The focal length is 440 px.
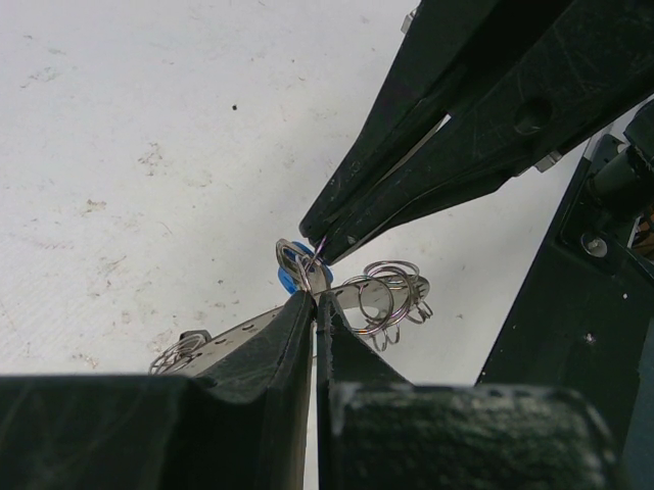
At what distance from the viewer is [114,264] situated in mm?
356

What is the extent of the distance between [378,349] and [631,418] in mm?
234

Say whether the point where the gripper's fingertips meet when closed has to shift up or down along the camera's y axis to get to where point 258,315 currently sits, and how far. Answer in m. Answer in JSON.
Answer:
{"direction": "down", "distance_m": 0.036}

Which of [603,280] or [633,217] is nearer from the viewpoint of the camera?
[603,280]

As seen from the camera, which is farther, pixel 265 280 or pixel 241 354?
pixel 265 280

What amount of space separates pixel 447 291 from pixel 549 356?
10.8cm

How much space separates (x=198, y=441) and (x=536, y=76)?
0.353ft

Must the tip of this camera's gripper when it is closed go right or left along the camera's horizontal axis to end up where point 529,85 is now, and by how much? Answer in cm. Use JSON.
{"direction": "right", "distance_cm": 5.3}

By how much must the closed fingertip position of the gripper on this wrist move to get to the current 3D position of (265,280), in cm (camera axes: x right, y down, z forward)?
(-4.9, 1.1, 22.6)

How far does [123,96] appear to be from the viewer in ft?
1.426

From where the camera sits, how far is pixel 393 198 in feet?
0.437

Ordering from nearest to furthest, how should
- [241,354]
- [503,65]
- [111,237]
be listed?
1. [241,354]
2. [503,65]
3. [111,237]

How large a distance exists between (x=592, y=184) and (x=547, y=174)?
0.156 ft

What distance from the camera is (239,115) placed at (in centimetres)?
45.2

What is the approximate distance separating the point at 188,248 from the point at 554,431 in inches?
14.54

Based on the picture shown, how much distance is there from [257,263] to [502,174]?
25.6 cm

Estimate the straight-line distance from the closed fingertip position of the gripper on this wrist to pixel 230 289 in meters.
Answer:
0.230

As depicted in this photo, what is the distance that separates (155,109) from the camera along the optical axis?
435mm

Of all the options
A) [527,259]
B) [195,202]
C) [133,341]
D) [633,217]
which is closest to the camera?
[133,341]

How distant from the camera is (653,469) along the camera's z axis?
363 millimetres

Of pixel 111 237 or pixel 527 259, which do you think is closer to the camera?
pixel 111 237

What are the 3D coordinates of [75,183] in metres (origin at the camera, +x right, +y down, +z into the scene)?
(-0.218, -0.053, 0.382)

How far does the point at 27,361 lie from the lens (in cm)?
31.1

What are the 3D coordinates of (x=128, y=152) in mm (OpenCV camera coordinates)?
(-182, -85, 406)

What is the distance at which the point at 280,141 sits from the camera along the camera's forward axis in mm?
447

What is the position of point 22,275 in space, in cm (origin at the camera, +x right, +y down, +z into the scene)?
(-23.4, 2.3, 33.8)

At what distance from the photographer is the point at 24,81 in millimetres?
421
